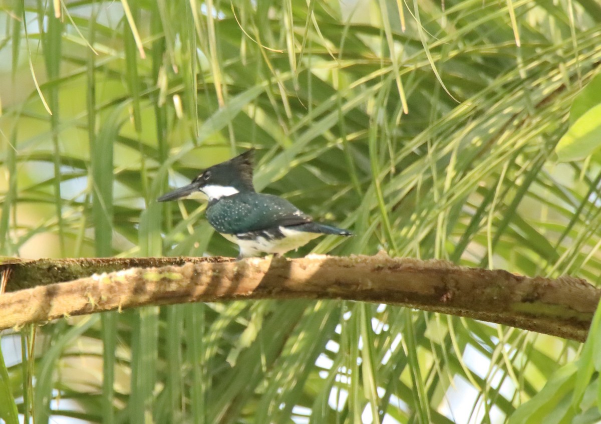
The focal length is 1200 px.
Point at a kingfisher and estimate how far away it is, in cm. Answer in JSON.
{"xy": [250, 210], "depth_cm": 158.7}
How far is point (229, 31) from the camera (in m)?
1.571
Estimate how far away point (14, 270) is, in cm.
116.1
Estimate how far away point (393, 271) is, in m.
1.114
